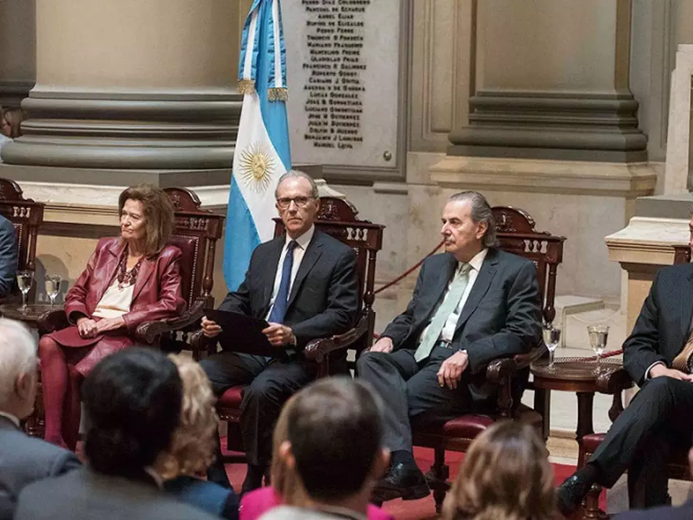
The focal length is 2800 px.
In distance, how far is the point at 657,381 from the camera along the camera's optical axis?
946 centimetres

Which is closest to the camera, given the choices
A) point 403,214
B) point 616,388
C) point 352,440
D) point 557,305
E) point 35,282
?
point 352,440

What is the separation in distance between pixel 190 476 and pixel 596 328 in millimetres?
4221

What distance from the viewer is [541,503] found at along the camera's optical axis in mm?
5363

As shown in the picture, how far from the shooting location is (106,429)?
18.2 ft

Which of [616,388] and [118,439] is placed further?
[616,388]

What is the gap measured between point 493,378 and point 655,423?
0.91 m

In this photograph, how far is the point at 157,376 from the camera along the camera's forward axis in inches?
221

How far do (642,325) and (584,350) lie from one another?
19.9 feet

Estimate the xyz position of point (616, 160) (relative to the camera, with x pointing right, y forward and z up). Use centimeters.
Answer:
(173, 1798, 64)

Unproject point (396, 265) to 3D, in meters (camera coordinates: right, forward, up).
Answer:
(0.36, 20.03, -0.04)

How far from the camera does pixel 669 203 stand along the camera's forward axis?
38.1 feet

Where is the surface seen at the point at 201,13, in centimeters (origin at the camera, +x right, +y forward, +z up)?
(-73, 1420, 125)

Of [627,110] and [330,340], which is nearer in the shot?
[330,340]

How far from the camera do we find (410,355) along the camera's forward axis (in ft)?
35.7

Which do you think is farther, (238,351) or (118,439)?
(238,351)

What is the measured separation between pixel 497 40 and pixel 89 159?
200 inches

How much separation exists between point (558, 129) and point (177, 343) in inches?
263

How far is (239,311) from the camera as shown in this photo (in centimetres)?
1177

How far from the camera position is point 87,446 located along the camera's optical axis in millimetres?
5593

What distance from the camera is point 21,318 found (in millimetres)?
12094

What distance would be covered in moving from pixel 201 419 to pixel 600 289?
11768 mm

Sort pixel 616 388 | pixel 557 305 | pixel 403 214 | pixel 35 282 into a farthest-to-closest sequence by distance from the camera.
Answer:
pixel 403 214 → pixel 557 305 → pixel 35 282 → pixel 616 388
